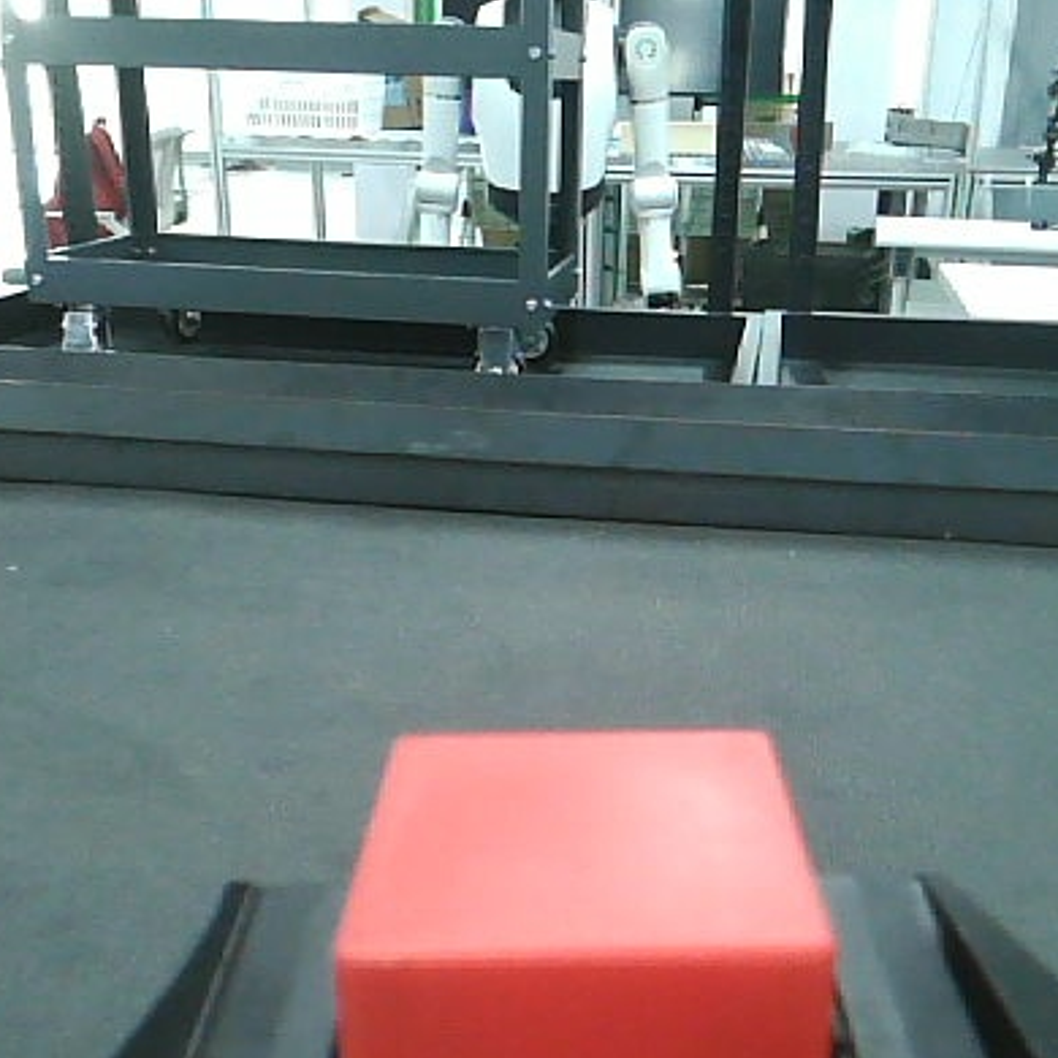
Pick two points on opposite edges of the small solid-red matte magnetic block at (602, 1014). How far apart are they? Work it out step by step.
Real size ≈ 3.6 cm
Endpoints: (337, 1014), (836, 1014)
Size in pixels = 836 − 337 = 499 px
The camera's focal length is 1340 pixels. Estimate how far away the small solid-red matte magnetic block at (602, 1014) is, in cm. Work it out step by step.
Distance from the camera = focal length × real size / size in pixels = 1340 × 3.6 / 499 = 9.7 cm
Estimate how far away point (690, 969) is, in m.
0.09
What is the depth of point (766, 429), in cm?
93.4
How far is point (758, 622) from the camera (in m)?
0.81
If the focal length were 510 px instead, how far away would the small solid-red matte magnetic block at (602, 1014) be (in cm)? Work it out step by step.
Distance from the camera = focal length × real size / size in pixels = 510 × 3.6 / 499 = 3.7 cm
